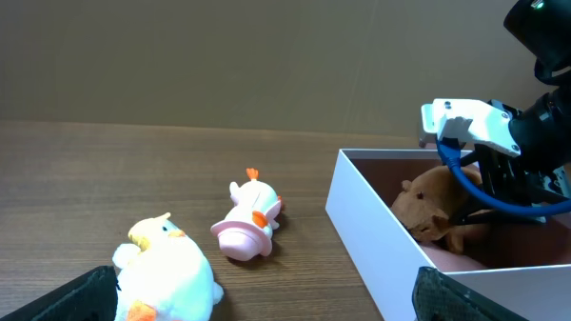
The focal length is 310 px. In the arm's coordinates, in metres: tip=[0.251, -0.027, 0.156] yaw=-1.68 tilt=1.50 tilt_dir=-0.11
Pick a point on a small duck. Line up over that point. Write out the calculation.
Small duck: pixel (244, 231)
Spot straight below the gripper: below the image
Error right in the image ≈ -0.011 m
Error up in the image ≈ 0.166 m
Image right, in the arm's axes = (cos(yaw), sin(yaw)) = (cos(-1.68), sin(-1.68)) = (-0.109, -0.994)
Image up, in the arm's axes = (-sin(yaw), cos(yaw)) = (0.994, -0.109)
Move = error right * image right + error up * image up = -0.011 * (-0.109, -0.994) + 0.166 * (0.994, -0.109) = (0.166, -0.007) m
Goal = tip + move = (0.251, -0.027) + (0.166, -0.007) = (0.417, -0.034) m
Distance to move = sqrt(0.166^2 + (-0.007)^2) = 0.166 m
Lined up already (within 0.02 m)? 0.166 >= 0.02, so no
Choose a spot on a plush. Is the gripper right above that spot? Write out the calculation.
Plush: pixel (432, 196)
Spot straight below the gripper: below the image
Error right in the image ≈ 0.193 m
Error up in the image ≈ 0.218 m
Image right, in the arm's axes = (cos(yaw), sin(yaw)) = (cos(-1.68), sin(-1.68)) = (-0.109, -0.994)
Image up, in the arm's axes = (-sin(yaw), cos(yaw)) = (0.994, -0.109)
Move = error right * image right + error up * image up = 0.193 * (-0.109, -0.994) + 0.218 * (0.994, -0.109) = (0.196, -0.216) m
Goal = tip + move = (0.251, -0.027) + (0.196, -0.216) = (0.447, -0.243) m
Distance to move = sqrt(0.196^2 + (-0.216)^2) = 0.292 m
Lined up (within 0.02 m)? 0.292 >= 0.02, so no
